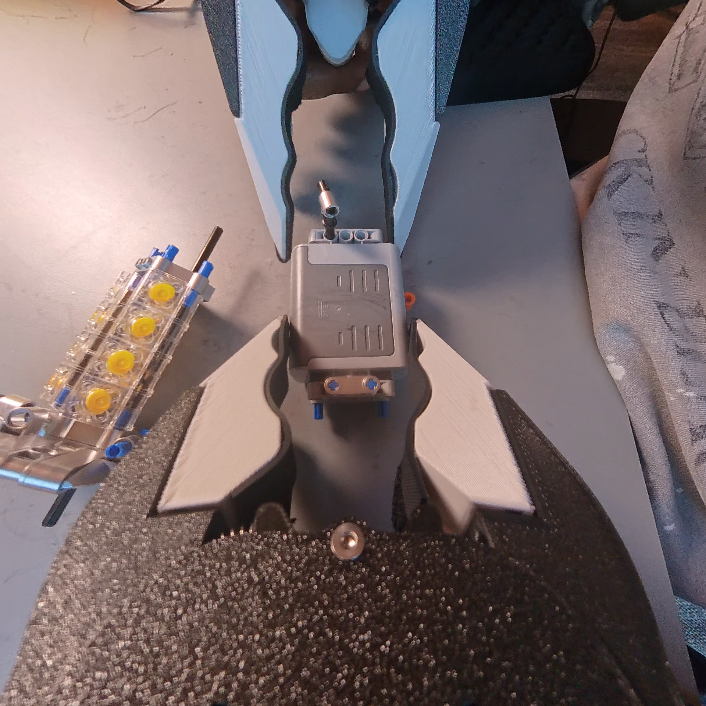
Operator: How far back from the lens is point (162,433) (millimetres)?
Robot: 76 millimetres.
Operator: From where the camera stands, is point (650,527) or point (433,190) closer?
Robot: Point (650,527).
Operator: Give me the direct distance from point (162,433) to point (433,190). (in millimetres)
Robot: 207 millimetres.
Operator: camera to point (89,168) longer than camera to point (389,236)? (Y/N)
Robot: Y.
